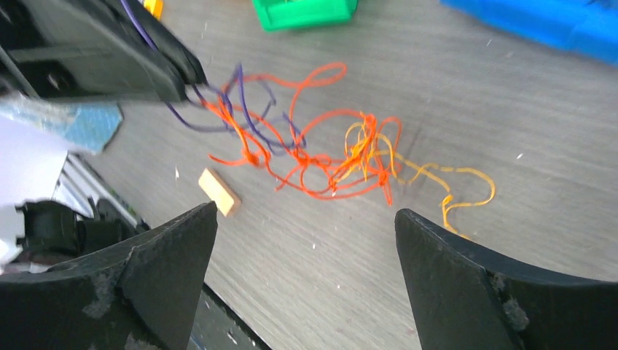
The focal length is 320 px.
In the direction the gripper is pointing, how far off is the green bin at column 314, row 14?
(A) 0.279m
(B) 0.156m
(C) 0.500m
A
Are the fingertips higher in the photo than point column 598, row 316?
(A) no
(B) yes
B
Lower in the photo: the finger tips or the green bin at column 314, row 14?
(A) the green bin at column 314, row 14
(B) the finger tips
B
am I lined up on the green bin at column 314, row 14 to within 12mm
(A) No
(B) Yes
A
